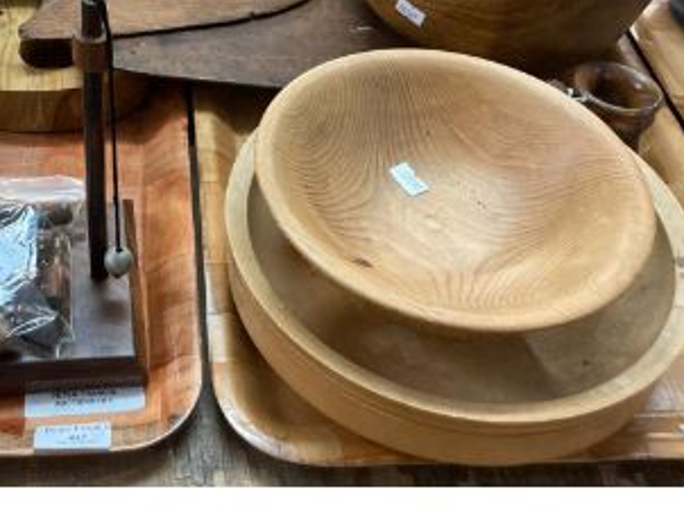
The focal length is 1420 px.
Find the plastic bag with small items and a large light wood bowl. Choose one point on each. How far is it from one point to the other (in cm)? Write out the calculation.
Plastic bag with small items: at (3, 268), depth ≈ 92.1 cm
Large light wood bowl: at (463, 372), depth ≈ 88.2 cm
Offset in the image plane ≈ 29.8 cm
Depth offset = 92.1 − 88.2 = 3.9 cm
Straight-line distance = √(offset in the image plane² + depth offset²) = √(29.8² + 3.9²) = 30.1 cm
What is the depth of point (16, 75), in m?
1.07
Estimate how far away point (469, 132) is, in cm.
99.7
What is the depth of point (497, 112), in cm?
98.4
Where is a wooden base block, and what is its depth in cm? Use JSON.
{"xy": [75, 363], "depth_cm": 90.9}
